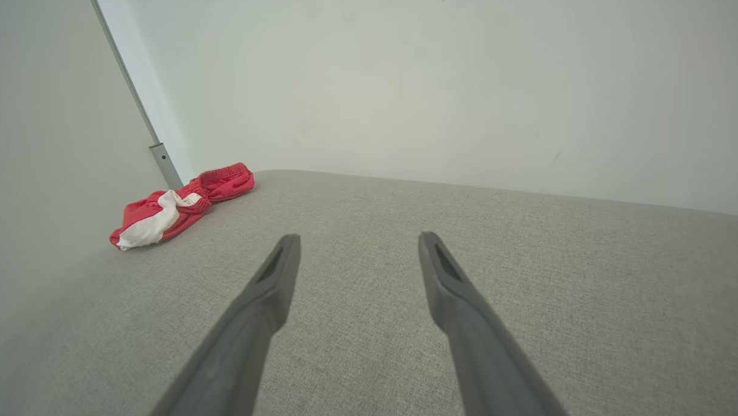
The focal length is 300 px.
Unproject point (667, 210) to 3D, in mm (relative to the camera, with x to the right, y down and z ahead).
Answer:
(307, 2, 290)

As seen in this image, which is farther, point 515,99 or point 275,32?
point 275,32

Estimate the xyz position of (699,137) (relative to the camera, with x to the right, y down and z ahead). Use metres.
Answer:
(0.437, -0.094, 0.374)

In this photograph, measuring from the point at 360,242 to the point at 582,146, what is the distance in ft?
1.275

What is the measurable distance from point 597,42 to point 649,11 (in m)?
0.060

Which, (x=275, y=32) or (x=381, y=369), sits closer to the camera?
(x=381, y=369)

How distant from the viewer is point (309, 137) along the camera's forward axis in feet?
2.412

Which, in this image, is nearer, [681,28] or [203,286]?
[203,286]

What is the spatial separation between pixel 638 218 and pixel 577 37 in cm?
27.3

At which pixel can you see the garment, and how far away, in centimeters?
(175, 205), 41.1 centimeters

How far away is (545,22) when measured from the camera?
0.420 metres

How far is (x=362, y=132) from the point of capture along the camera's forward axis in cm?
64.7

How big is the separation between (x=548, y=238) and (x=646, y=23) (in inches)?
12.99

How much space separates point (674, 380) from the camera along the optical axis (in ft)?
0.468

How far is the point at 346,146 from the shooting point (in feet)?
2.252

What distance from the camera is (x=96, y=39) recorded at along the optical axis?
0.845 metres

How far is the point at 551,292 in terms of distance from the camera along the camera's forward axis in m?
0.209

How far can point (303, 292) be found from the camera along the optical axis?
0.825ft
